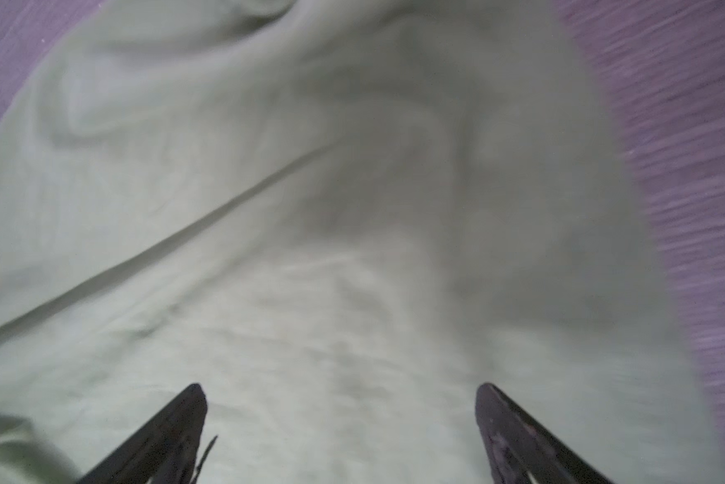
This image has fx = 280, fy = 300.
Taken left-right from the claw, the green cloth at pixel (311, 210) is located 1.6 cm left.
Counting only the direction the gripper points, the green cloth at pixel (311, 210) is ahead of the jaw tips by 6.4 cm.
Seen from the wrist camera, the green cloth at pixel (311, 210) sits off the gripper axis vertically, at 3.7 cm up.
